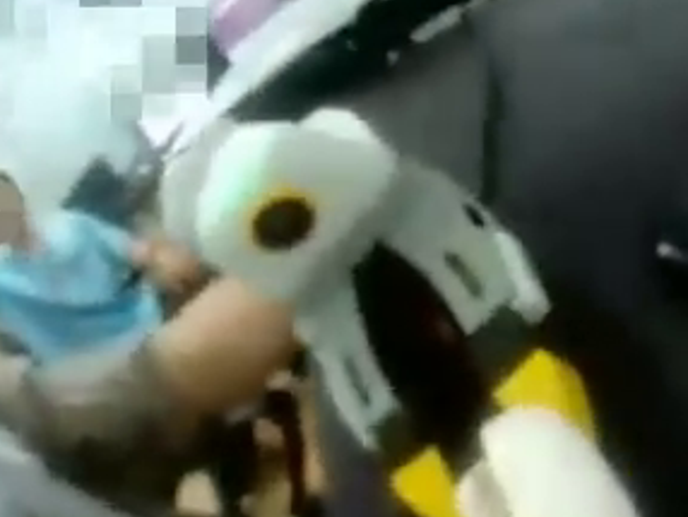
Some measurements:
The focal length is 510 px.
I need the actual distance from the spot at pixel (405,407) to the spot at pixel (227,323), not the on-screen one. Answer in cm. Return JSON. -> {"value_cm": 20.8}
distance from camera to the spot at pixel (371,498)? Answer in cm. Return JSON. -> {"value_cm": 20.3}
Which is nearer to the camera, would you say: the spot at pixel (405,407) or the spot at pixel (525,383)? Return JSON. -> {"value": "spot at pixel (525,383)"}
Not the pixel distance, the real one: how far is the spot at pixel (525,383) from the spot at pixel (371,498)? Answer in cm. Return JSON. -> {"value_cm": 10.2}
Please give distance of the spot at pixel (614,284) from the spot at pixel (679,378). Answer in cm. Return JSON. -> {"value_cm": 5.5}
